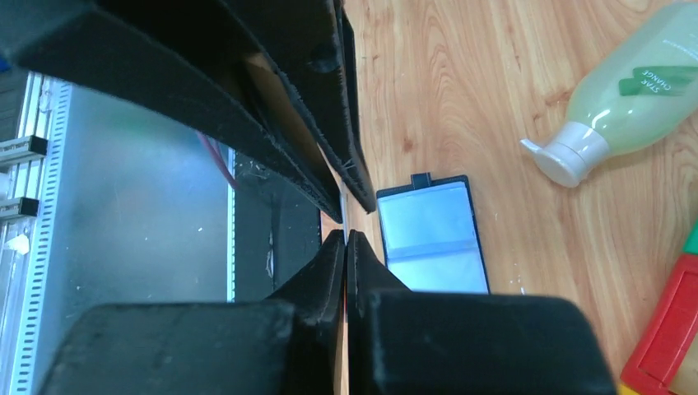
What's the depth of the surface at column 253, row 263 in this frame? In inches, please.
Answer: Looks like 17.5in.
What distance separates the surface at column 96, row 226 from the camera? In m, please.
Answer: That's 0.541m.
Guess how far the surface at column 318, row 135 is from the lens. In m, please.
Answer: Maybe 0.110m.
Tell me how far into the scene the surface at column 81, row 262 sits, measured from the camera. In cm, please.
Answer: Somewhere near 53.6cm.
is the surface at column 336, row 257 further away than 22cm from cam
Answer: no
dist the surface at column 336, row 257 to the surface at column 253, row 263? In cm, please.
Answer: Roughly 36.0cm.
